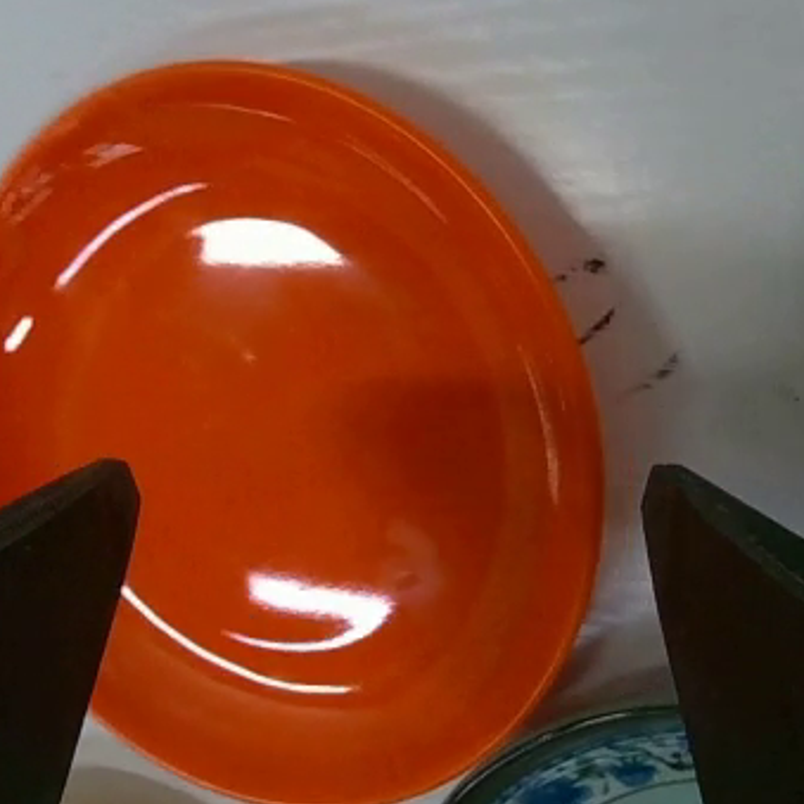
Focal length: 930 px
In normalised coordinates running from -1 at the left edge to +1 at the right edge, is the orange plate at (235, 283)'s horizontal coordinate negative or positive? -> Negative.
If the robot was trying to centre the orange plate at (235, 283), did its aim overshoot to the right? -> Yes.
